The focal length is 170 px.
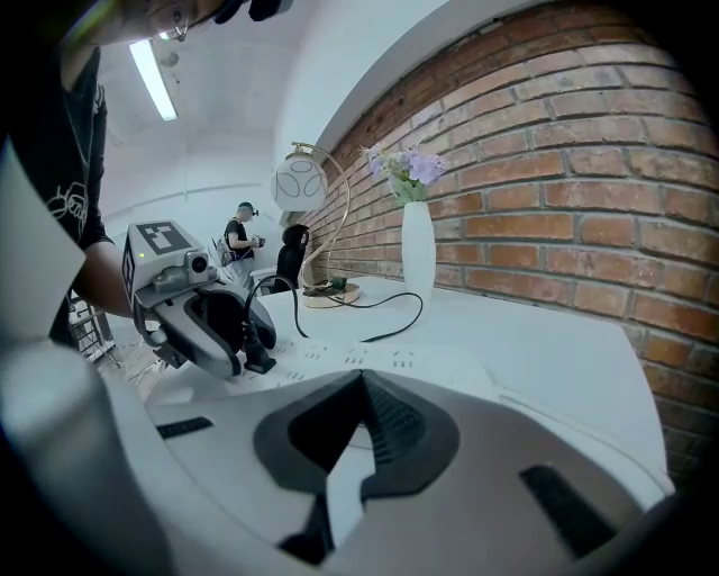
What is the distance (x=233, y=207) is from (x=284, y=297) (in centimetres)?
266.3

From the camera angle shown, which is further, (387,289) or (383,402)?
(387,289)

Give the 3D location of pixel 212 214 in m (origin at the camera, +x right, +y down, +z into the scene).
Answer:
(-2.258, -1.124, 1.973)

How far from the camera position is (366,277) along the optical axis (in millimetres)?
741

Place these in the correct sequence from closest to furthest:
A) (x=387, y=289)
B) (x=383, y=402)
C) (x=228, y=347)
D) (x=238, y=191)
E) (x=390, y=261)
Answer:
1. (x=383, y=402)
2. (x=228, y=347)
3. (x=387, y=289)
4. (x=390, y=261)
5. (x=238, y=191)

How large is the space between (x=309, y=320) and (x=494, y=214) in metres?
0.447

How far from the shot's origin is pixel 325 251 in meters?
1.198

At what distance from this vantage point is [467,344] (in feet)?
0.639

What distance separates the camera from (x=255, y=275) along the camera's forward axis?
183.3 centimetres

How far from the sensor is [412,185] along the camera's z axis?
30.1cm

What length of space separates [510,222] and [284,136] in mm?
2098

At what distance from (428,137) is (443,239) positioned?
29.3cm

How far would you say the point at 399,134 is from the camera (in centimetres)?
43.6

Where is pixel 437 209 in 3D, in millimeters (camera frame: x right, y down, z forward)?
(203, -209, 407)

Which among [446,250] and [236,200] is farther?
[236,200]

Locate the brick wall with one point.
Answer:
(584, 203)

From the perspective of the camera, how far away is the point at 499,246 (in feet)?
0.972

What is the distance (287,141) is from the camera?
123.5 centimetres
